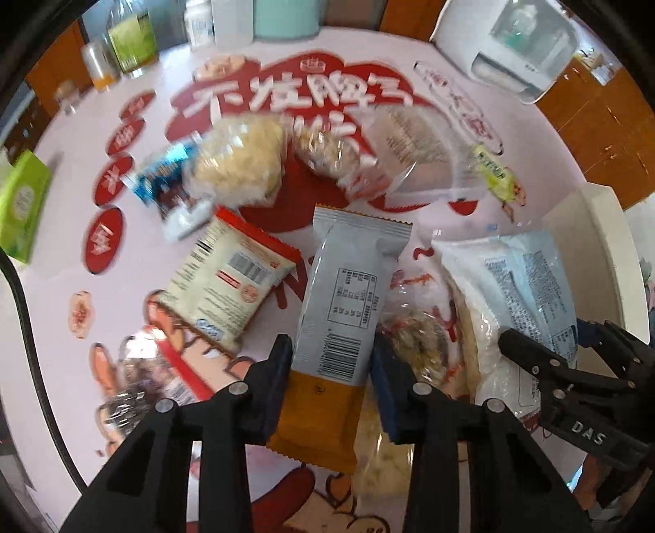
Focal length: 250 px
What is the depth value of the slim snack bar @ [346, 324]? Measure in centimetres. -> 10.1 cm.
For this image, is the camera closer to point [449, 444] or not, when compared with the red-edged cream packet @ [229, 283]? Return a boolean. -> True
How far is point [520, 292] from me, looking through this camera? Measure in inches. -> 5.1 in.
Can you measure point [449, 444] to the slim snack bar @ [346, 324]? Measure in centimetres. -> 6.2 cm.
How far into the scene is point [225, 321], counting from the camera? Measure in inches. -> 5.4 in.
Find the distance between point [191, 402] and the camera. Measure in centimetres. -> 13.2 cm.
